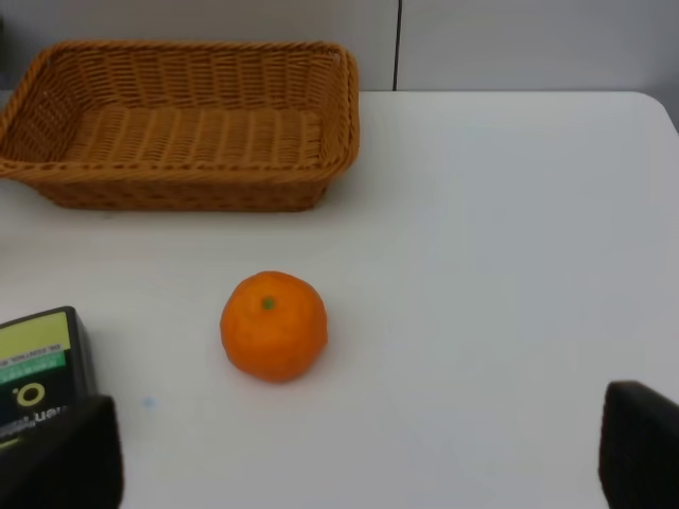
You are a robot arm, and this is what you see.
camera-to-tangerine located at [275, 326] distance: 40.4 cm
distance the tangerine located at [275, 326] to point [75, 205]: 25.1 cm
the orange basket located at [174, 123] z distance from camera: 63.6 cm
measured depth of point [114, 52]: 62.3 cm
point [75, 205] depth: 55.0 cm
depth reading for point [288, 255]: 52.4 cm
